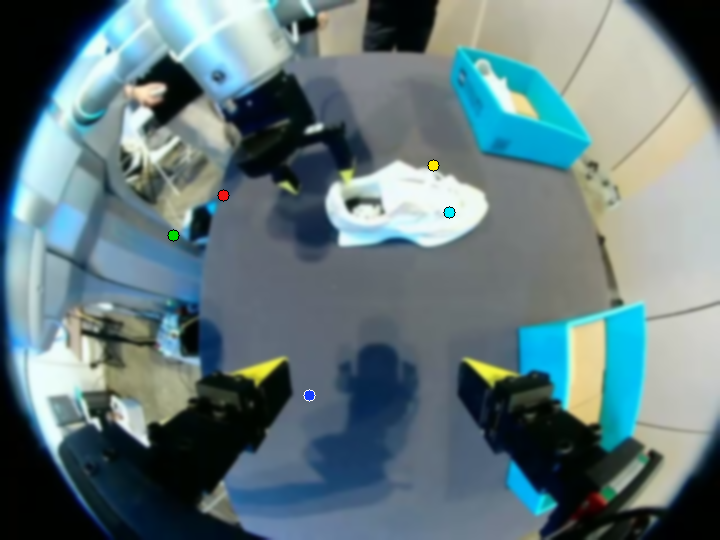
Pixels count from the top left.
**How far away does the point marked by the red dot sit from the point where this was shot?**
Around 46.2cm

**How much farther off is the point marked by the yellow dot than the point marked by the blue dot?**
Around 9.6cm

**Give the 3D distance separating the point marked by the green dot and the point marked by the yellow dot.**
Around 84.1cm

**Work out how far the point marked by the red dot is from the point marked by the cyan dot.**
Around 50.7cm

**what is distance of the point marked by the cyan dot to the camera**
Around 36.7cm

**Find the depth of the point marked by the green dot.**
Around 59.1cm

